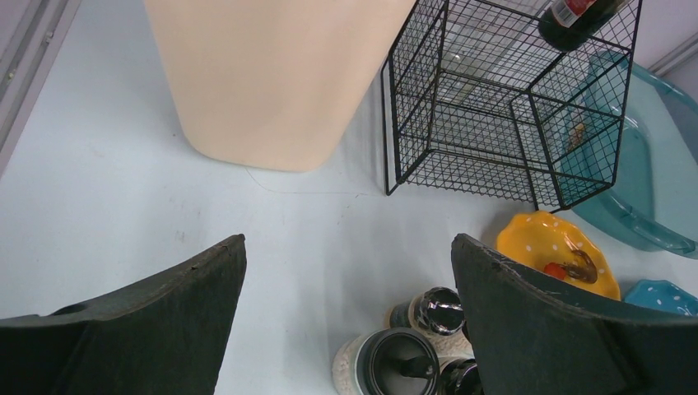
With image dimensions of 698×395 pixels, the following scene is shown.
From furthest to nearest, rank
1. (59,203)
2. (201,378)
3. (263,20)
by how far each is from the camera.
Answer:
(59,203) > (263,20) > (201,378)

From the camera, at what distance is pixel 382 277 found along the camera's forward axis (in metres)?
0.41

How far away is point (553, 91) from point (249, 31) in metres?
0.53

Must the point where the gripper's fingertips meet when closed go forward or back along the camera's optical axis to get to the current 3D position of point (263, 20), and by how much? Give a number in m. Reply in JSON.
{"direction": "forward", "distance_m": 0.082}

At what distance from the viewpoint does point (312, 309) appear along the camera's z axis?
37.5cm

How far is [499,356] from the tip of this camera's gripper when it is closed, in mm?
70

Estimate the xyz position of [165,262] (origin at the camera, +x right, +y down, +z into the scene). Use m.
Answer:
(-0.187, 0.065, 0.354)

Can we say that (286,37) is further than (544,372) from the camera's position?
Yes

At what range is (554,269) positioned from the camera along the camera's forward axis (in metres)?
0.46

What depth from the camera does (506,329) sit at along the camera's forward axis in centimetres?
9.7

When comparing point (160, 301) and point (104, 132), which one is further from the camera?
point (104, 132)

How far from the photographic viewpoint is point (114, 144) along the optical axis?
1.278ft

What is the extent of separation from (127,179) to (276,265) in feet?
0.60

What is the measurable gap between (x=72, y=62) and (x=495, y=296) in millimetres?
524

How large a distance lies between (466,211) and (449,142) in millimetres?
104

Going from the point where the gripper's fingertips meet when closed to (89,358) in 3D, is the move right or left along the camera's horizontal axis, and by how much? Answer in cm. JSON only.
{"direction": "left", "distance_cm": 4.4}

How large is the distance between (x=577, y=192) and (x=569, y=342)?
480 mm

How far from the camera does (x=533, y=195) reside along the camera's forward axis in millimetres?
537

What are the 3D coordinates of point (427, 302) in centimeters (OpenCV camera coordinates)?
(6.5, 8.9, 30.3)

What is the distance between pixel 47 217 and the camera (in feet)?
1.12

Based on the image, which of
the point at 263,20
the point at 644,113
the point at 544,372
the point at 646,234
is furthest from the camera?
the point at 644,113

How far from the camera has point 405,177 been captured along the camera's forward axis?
1.372 ft

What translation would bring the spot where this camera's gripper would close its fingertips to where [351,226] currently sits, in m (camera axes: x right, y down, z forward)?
(0.001, 0.016, 0.280)

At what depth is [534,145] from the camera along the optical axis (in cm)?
57.7

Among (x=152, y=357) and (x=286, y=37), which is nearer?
(x=152, y=357)

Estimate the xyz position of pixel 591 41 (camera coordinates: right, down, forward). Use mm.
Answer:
(305, -199, 446)

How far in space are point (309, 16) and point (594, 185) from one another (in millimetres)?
413
